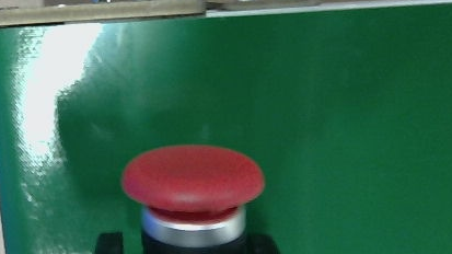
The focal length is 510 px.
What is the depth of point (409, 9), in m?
0.17
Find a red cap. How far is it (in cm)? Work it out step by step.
Pixel: (189, 177)
Edge pixels: (123, 179), (263, 179)
Span in pixels = 263 - 123 = 140 px
Physical span ≈ 4.0 cm
Depth = focal length · physical span / span in pixels = 510 · 4.0 / 140 = 14.6 cm
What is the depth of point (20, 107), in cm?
17.5
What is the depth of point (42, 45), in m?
0.17
